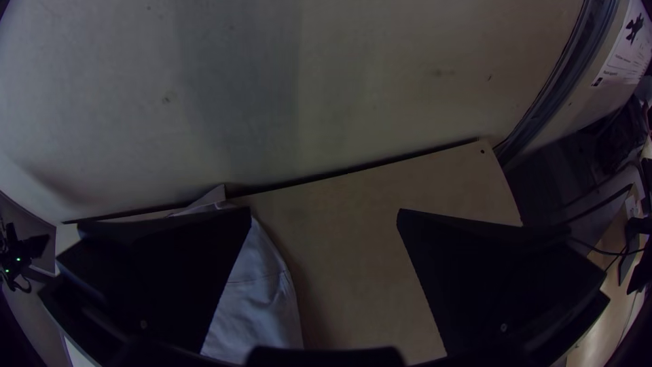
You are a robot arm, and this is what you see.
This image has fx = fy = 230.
1. How far does the camera sit from the shirt @ (261,306) in metres?
about 0.236 metres
2. How far does the camera sit from pixel (293,155) in metres?
about 0.281 metres
3. How far does the camera sit from pixel (370,103) in metres?
about 0.226 metres
